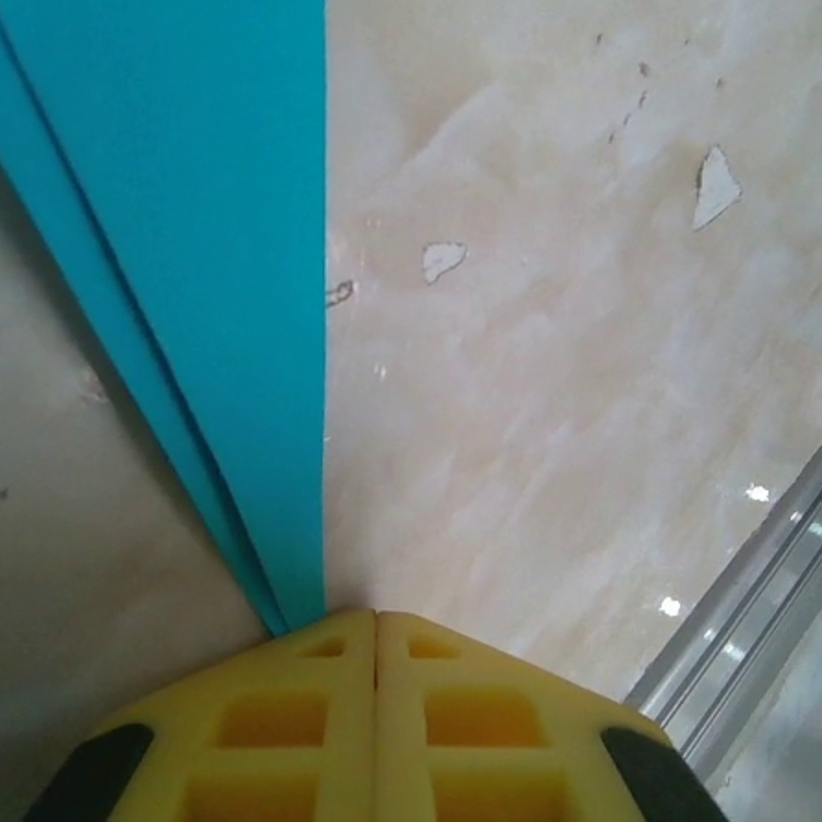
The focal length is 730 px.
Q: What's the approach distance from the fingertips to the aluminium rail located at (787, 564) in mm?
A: 97 mm
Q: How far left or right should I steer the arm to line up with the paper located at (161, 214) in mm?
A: Left: 17 mm
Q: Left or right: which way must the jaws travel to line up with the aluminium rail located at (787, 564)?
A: Right
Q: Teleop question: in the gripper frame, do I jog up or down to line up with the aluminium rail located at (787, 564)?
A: Down
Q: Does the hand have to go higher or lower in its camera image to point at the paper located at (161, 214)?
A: Up
